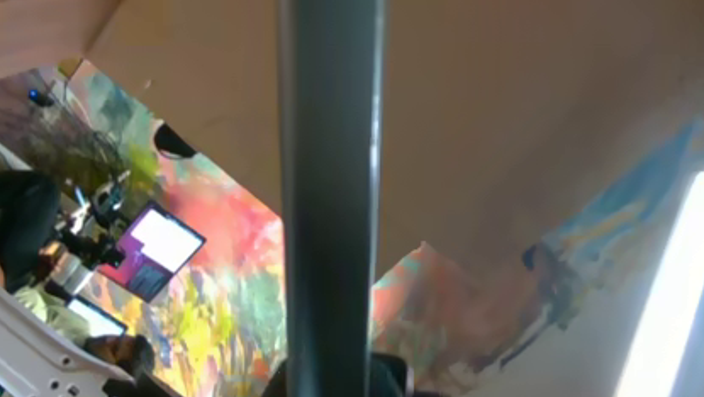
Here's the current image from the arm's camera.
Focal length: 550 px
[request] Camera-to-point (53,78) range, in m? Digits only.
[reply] 2.31
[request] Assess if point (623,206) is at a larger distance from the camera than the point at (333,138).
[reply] yes
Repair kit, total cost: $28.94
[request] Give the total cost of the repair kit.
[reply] $28.94
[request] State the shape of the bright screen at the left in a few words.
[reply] Rectangular
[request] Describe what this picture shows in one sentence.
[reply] A tilted indoor view shows a grey vertical bar in front of a large plain brown surface, with lit screens and a colourful painted backdrop behind it.
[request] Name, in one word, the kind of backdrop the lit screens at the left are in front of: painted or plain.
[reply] Painted
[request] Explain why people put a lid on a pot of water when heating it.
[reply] A lid keeps the heat in, so the water boils faster.
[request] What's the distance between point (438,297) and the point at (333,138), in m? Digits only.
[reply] 2.65
